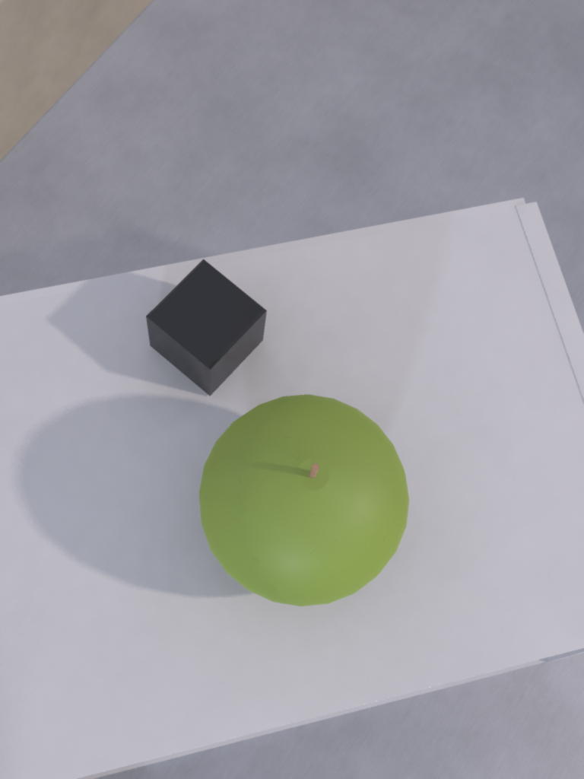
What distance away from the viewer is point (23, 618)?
41.5 cm

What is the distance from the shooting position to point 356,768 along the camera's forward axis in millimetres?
562

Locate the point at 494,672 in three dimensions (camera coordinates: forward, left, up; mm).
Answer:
(574, -110, -154)

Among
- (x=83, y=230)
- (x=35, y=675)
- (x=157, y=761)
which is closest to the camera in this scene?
(x=35, y=675)

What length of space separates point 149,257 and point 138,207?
3.6 centimetres

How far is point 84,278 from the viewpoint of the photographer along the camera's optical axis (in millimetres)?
644

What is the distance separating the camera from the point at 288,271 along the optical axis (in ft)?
1.55

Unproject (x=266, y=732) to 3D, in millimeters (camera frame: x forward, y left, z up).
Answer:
(555, 13, -180)

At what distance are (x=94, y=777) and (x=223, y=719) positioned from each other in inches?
6.65

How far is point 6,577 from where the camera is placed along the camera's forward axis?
1.377 ft

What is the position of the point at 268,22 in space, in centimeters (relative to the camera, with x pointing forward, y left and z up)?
(71.7, 1.6, 24.8)

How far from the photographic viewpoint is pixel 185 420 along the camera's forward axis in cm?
44.7

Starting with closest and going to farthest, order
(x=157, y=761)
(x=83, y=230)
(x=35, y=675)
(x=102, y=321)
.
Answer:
(x=35, y=675) < (x=102, y=321) < (x=157, y=761) < (x=83, y=230)

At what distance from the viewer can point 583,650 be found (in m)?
0.52

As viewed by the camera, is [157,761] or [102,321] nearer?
[102,321]

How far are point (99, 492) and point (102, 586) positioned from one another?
39 millimetres

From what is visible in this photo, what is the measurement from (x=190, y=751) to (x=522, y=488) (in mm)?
233

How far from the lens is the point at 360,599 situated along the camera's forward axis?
427mm

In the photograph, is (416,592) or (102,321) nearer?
(416,592)

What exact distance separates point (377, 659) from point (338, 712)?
0.16 meters

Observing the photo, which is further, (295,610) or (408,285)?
(408,285)

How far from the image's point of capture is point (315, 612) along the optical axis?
1.392 feet

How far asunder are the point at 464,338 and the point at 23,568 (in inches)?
8.31
